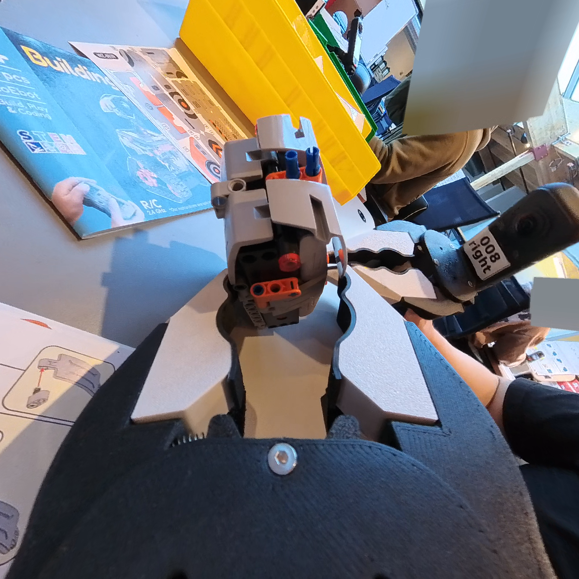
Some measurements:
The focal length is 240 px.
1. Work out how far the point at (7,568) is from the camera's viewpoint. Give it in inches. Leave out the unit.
2.8
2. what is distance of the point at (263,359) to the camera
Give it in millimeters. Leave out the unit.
179
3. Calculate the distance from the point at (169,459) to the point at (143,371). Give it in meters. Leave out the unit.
0.032
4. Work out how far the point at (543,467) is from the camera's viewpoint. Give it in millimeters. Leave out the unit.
295
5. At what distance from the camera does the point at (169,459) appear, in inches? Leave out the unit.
2.0
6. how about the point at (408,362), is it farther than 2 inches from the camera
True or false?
true
